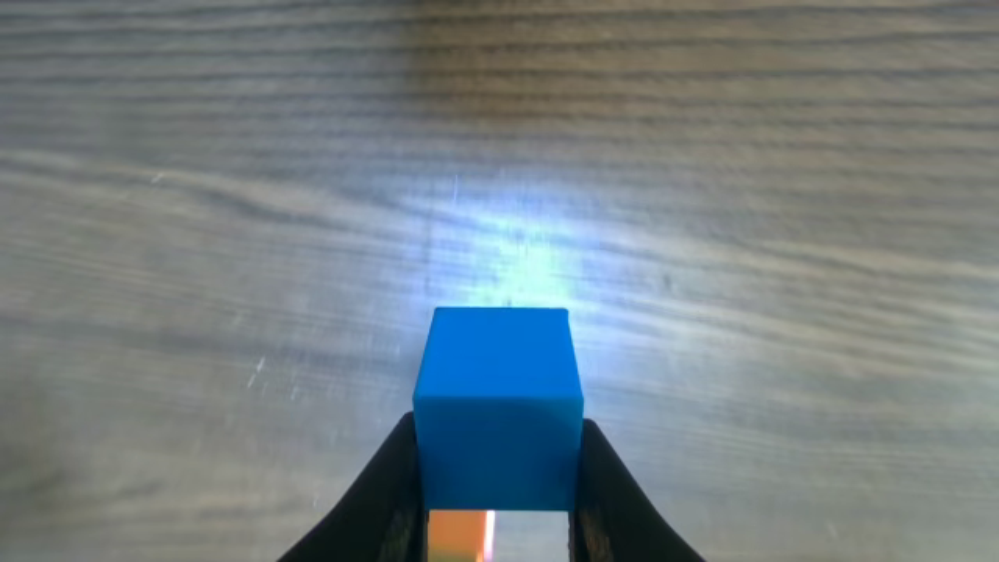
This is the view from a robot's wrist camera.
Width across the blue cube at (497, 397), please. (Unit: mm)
~25 millimeters
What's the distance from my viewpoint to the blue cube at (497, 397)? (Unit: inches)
~3.0 inches
